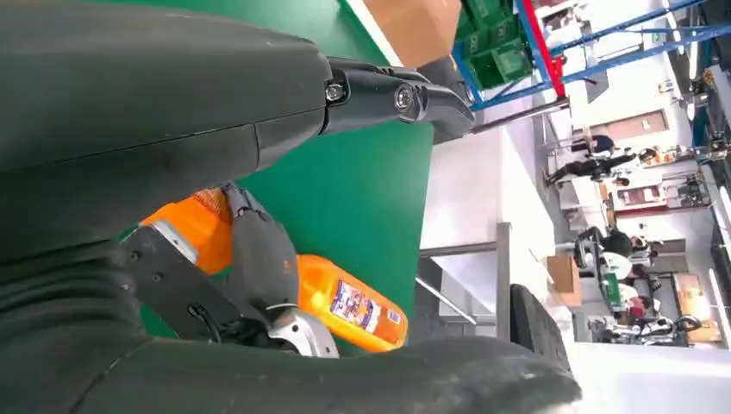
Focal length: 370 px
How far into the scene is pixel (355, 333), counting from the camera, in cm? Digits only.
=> 51.9
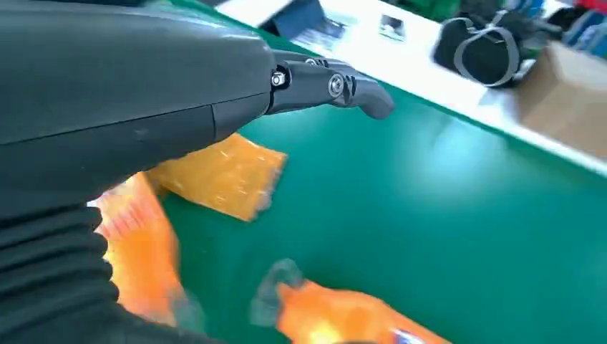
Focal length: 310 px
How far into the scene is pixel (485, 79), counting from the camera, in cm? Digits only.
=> 75.4
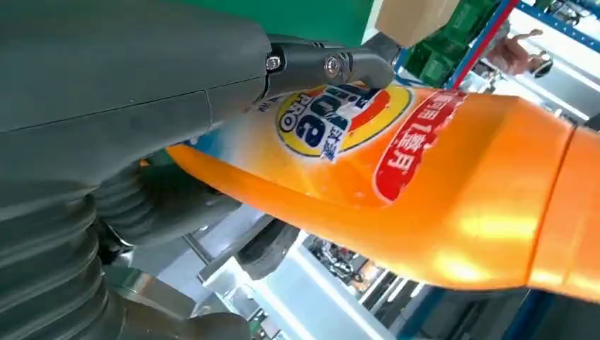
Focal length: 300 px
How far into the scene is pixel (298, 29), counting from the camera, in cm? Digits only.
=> 57.8
